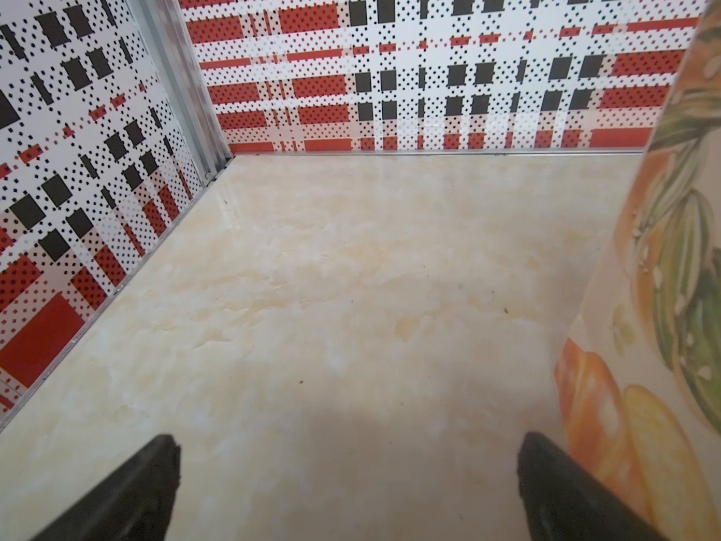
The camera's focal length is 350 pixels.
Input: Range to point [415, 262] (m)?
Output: 0.288 m
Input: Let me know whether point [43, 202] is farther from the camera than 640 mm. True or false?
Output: False
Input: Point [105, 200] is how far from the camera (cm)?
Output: 34.8 cm
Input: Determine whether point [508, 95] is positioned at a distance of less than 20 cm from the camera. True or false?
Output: False
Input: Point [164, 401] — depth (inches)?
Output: 8.8 in
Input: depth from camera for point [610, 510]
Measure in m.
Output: 0.069 m
